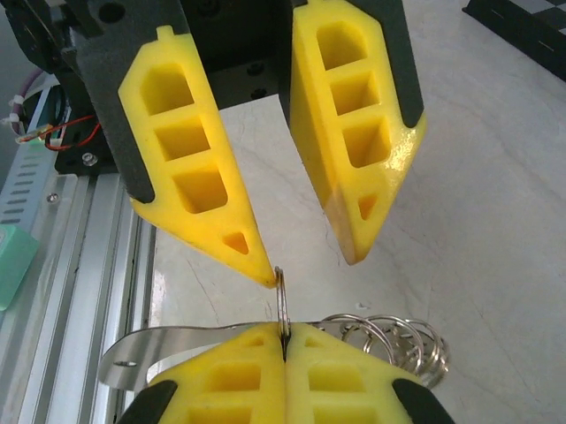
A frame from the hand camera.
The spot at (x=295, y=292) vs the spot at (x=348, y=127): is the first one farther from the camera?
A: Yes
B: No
A: Yes
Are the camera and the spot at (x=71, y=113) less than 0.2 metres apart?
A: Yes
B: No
B: No
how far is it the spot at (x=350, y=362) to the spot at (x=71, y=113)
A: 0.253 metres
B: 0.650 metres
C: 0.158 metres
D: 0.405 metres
D: 0.405 metres
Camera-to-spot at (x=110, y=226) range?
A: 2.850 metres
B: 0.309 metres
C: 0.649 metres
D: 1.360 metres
B: 0.309 metres
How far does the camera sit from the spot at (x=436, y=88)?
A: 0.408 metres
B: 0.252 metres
A: 0.408 metres
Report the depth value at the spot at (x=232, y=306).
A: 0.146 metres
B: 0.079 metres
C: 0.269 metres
C: 0.269 metres
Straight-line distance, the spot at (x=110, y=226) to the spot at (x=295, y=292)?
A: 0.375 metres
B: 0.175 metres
B: 0.175 metres
